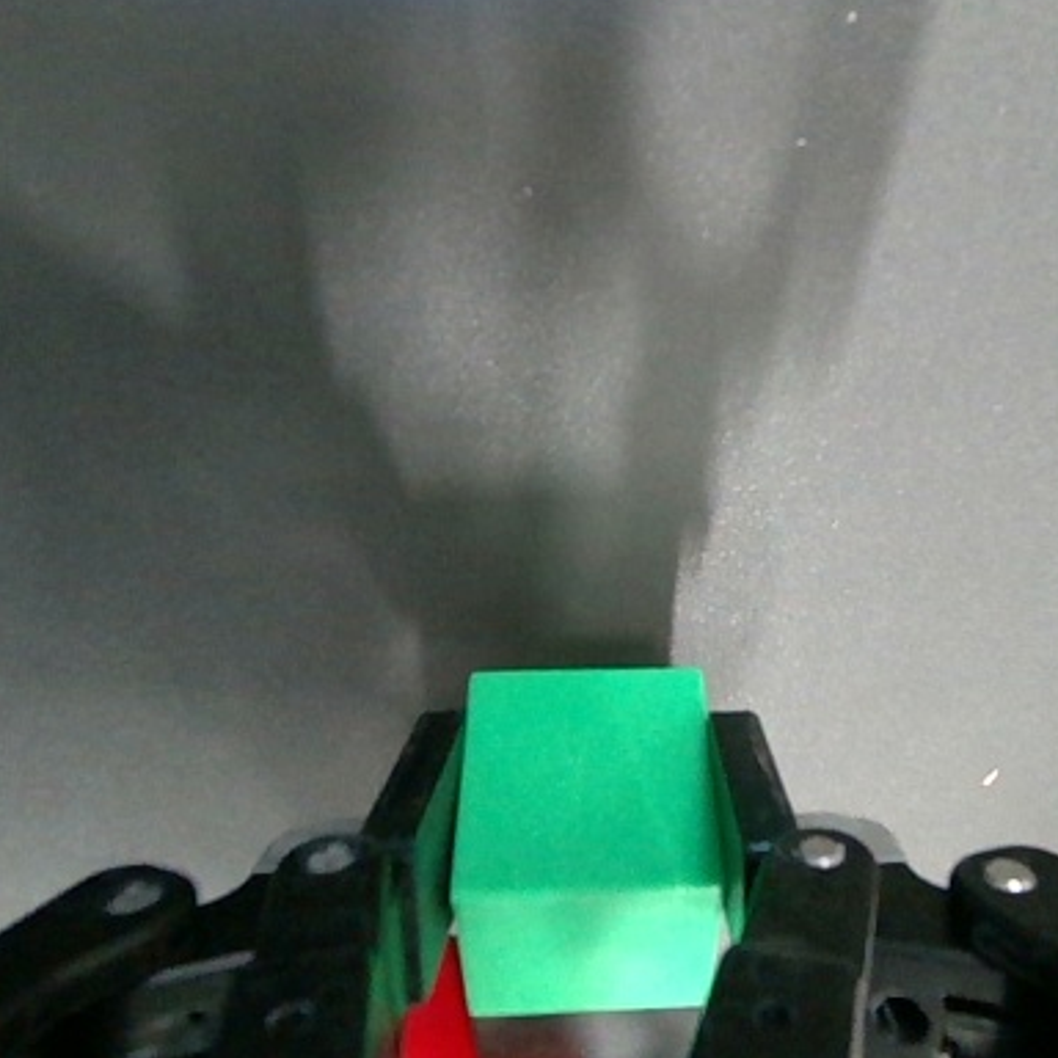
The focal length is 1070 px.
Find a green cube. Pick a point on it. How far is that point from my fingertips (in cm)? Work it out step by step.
Where the fingertips would meet: at (594, 817), depth ≈ 16.4 cm
Green cube: at (588, 869), depth ≈ 13.6 cm
Ahead = object depth - fingertip depth = 13.6 - 16.4 = -2.8 cm
Right of the fingertips ≈ 0.1 cm
Down from the fingertips ≈ -0.4 cm
Straight-line distance = sqrt(ahead^2 + right^2 + down^2) = sqrt((-2.8)^2 + 0.1^2 + (-0.4)^2) = 2.8 cm
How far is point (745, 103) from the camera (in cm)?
12.6
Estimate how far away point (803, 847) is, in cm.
11.8
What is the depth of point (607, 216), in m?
0.132
